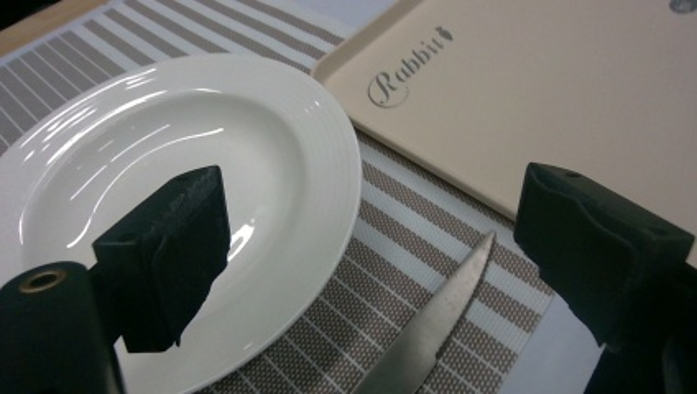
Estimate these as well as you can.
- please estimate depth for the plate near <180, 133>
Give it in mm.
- ~240 mm.
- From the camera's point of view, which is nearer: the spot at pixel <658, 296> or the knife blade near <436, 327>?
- The spot at pixel <658, 296>.
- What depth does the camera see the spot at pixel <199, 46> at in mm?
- ~310 mm.
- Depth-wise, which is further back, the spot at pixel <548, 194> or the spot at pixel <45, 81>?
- The spot at pixel <45, 81>.
